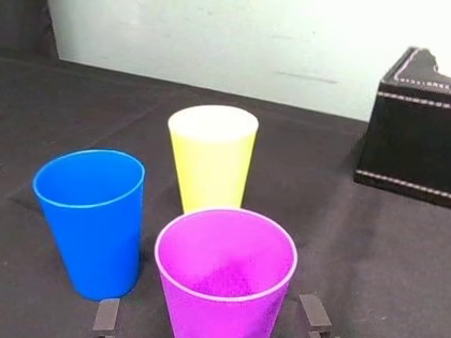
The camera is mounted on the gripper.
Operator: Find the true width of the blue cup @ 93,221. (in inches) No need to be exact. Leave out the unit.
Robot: 2
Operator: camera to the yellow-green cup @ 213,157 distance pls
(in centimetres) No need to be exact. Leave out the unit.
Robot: 28
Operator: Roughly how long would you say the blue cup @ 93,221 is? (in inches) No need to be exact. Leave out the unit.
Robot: 4
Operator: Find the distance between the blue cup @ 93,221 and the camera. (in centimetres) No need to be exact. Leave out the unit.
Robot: 22
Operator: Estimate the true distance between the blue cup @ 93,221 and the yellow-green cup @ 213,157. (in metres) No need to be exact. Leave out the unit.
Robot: 0.10
